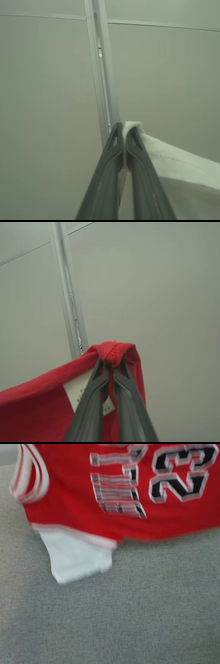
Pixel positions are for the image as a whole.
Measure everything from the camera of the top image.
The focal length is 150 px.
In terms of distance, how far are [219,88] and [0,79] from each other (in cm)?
83.3

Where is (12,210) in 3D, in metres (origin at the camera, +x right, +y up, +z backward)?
(-0.266, -0.273, -0.414)

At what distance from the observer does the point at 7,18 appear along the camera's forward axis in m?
0.49

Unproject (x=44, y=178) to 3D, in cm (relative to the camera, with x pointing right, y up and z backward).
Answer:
(-18.9, -20.1, -44.6)

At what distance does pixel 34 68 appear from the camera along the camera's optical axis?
0.48 metres

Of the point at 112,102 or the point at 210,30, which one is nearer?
the point at 112,102

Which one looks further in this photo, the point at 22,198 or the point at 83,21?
the point at 83,21

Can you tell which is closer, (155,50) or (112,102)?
(112,102)

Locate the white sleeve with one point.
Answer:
(190, 177)

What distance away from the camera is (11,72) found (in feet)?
1.53

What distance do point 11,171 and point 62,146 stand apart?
14.7cm

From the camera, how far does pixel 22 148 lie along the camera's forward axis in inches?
17.51

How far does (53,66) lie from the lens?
0.50 meters

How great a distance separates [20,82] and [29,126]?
0.439ft

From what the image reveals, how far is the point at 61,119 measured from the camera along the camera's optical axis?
0.48 m

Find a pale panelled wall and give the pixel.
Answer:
(22, 107)

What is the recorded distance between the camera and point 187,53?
2.057ft

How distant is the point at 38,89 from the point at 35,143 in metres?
0.16

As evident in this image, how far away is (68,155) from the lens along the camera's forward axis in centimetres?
47.2
